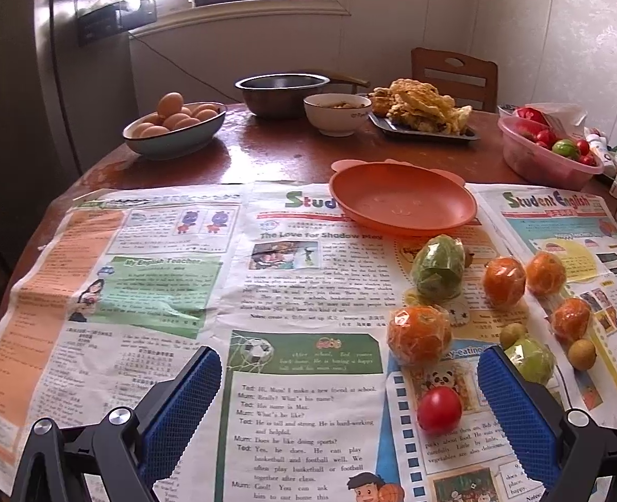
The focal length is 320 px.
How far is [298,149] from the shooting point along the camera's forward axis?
46.7 centimetres

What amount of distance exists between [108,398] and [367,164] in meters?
0.351

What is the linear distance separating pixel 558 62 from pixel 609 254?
3.113 ft

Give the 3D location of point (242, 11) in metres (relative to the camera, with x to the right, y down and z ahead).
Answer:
(-0.298, -0.949, 0.982)

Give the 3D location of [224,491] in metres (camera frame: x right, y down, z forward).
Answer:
(-0.051, 0.131, 0.134)

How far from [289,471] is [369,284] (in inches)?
6.18

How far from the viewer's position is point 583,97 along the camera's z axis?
0.661m

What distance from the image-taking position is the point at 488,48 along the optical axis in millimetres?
1055

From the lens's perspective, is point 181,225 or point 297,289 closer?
point 297,289

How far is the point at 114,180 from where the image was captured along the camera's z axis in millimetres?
424

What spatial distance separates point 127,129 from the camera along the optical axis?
461mm

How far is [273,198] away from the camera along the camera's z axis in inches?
13.66

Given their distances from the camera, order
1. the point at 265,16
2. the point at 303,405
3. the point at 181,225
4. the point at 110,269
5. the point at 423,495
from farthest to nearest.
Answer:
the point at 265,16, the point at 181,225, the point at 110,269, the point at 303,405, the point at 423,495

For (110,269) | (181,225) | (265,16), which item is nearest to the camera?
(110,269)

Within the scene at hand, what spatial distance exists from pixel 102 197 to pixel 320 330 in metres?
0.348

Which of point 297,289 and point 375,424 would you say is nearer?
point 375,424

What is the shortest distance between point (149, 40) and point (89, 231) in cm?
111.6

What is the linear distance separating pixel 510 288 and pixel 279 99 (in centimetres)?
49.5

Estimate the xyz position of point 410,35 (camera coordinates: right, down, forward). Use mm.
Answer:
(418, -976, 1133)

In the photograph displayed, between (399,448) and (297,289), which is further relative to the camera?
(297,289)

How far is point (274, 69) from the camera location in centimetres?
117.4

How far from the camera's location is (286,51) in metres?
1.131

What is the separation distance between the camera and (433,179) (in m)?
0.355
